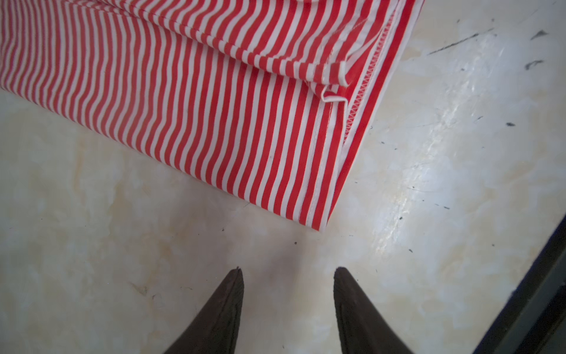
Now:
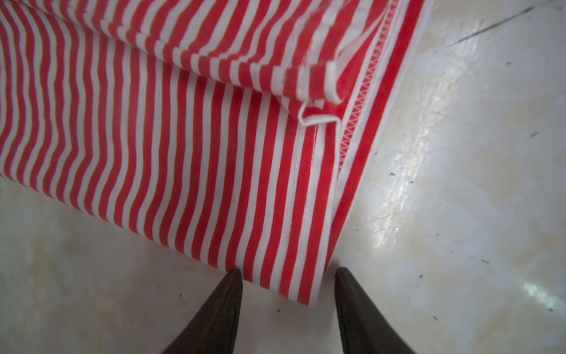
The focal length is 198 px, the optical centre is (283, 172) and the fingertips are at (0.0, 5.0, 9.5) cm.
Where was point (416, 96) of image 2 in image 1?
[401, 89]
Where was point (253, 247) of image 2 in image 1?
[282, 189]
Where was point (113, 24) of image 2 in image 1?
[204, 34]
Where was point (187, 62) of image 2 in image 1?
[252, 60]
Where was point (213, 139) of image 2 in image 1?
[259, 111]
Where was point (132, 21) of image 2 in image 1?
[217, 33]
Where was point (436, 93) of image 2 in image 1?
[414, 87]
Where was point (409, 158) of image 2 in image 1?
[394, 132]
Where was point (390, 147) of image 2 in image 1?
[381, 123]
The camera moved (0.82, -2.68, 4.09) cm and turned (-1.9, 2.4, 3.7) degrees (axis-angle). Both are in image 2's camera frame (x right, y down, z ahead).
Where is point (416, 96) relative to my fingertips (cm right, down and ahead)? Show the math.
Match in image 1: (401, 89)
Lens distortion: small
Corrected for the turn = (401, 89) rotated by (1.9, -2.4, -3.7) degrees = (386, 76)
Disparity in x = 386 - 416 = -30 px
Pixels from centre = 386 - 283 = 103 px
Depth = (focal length × move right - pixels from centre × move ahead) / disparity = (198 × 0.82 - 103 × 4.09) / (-30) = (162.36 - 421.27) / (-30) = -258.91 / (-30) = 8.6 cm
Right of the camera ≈ 5.8 cm
Down from the camera ≈ -3.1 cm
From the fingertips = (right, down, depth) - fingertips = (5.8, -3.1, 8.6) - (0.0, 5.0, 9.5) = (5.8, -8.1, -0.9) cm
Between the fingers? no
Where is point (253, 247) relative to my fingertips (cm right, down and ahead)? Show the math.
Match in image 1: (282, 189)
Lens distortion: small
Corrected for the turn = (282, 189) rotated by (1.9, -2.4, -3.7) degrees = (275, 183)
Disparity in y = 183 - 247 = -64 px
Pixels from centre = 183 - 172 = 11 px
Depth = (focal length × move down - pixels from centre × move ahead) / disparity = (198 × (-2.68) - 11 × 4.09) / (-64) = (-530.64 - 44.99) / (-64) = -575.63 / (-64) = 9.0 cm
Right of the camera ≈ -1.4 cm
Down from the camera ≈ 3.2 cm
From the fingertips = (right, down, depth) - fingertips = (-1.4, 3.2, 9.0) - (0.0, 5.0, 9.5) = (-1.4, -1.8, -0.5) cm
Between the fingers? no
